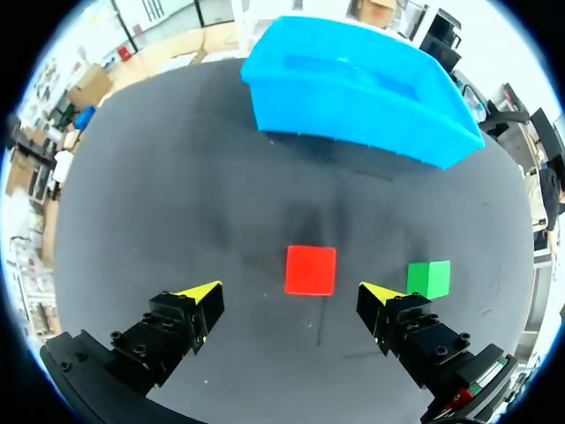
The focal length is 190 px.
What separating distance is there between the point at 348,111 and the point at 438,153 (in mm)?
109

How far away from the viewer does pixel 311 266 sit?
0.358 ft

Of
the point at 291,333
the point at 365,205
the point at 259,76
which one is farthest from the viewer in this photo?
the point at 365,205

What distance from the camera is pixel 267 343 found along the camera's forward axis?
0.12m

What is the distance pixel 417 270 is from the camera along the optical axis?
126 mm

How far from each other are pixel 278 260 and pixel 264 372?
10.2 cm

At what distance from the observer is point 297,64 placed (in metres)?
0.18

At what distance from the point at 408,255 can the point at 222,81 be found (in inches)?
11.26

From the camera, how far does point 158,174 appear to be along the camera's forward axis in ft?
0.48

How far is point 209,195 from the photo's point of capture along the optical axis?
145mm

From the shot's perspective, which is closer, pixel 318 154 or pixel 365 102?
pixel 365 102

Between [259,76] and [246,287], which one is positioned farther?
[246,287]

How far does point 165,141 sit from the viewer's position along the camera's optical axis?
15.5cm

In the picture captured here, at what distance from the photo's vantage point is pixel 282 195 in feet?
0.48

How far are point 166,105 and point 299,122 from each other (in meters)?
0.18

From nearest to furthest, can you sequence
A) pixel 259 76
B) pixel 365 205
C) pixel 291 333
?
pixel 259 76, pixel 291 333, pixel 365 205

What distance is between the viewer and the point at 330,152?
0.522ft

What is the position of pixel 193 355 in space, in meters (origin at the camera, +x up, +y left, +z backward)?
(-0.123, 0.085, -0.114)

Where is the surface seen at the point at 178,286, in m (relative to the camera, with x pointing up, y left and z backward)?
(-0.058, 0.092, -0.126)

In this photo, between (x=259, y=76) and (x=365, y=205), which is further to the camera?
(x=365, y=205)

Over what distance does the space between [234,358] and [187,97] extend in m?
0.28

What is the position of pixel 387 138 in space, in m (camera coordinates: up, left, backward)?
(0.071, -0.089, -0.144)

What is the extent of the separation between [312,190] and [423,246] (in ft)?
0.40
